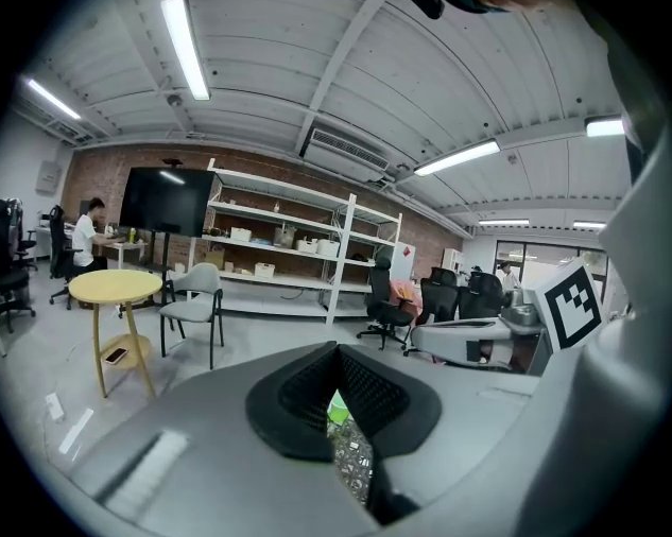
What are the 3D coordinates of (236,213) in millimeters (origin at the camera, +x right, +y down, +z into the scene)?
(-1472, -807, 2072)

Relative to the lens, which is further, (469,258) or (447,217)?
(469,258)

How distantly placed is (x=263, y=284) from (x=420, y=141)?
10.573ft

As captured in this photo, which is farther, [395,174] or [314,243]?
[395,174]

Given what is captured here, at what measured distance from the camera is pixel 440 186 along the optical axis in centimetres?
275.8

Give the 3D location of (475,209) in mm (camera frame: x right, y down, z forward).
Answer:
(3192, -1340, 2883)

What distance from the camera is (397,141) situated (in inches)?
73.89

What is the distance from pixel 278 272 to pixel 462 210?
438.1 cm

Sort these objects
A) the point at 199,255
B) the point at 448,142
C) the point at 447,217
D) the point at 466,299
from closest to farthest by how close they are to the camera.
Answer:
the point at 466,299 → the point at 448,142 → the point at 199,255 → the point at 447,217

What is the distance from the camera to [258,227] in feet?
7.63

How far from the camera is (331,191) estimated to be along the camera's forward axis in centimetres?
271.7

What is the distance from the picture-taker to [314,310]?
240.4cm

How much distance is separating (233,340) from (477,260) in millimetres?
6325

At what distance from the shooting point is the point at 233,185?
2.03 m

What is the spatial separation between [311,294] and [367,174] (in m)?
2.32

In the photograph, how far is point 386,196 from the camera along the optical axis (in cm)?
312.5

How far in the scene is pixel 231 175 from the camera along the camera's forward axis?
62.82 inches

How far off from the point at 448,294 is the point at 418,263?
2.65 m

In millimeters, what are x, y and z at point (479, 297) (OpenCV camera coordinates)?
(1090, 226, 978)

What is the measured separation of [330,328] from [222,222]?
2287 millimetres

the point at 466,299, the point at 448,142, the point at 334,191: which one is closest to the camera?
the point at 466,299

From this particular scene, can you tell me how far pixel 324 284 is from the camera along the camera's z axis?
2.32 meters

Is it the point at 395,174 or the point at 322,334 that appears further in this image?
the point at 395,174
